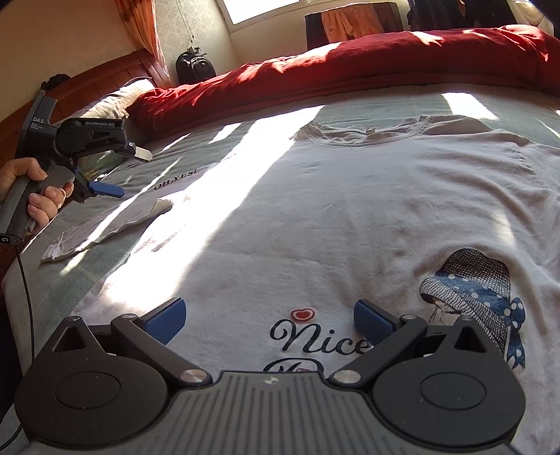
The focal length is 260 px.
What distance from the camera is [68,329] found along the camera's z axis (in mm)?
67

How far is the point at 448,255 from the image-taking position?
5.50 inches

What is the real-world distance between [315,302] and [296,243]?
58mm

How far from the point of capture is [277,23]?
174.4 centimetres

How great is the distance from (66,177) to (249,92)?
0.636m

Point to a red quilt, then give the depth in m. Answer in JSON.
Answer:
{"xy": [350, 73], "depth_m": 0.550}

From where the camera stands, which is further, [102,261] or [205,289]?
[102,261]

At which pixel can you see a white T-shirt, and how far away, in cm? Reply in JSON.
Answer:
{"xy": [350, 209], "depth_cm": 20.8}

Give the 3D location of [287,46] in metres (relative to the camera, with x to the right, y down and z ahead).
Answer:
(0.155, -1.727, 1.848)

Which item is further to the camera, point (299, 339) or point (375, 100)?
point (375, 100)

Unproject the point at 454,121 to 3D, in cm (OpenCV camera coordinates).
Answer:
(24.0, -15.5, 25.2)

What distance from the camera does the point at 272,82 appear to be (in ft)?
2.148

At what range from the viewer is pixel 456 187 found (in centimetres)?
17.9

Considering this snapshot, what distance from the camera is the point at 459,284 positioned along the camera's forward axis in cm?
12.3

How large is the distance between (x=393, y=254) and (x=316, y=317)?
66mm

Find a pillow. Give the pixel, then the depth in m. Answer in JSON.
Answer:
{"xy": [116, 102], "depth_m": 0.973}

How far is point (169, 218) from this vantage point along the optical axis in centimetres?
31.6

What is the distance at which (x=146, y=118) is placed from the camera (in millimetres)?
1001

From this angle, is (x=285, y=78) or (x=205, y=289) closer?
(x=205, y=289)

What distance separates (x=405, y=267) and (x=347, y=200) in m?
0.090

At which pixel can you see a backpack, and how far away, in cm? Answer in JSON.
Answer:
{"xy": [194, 68], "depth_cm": 149.2}
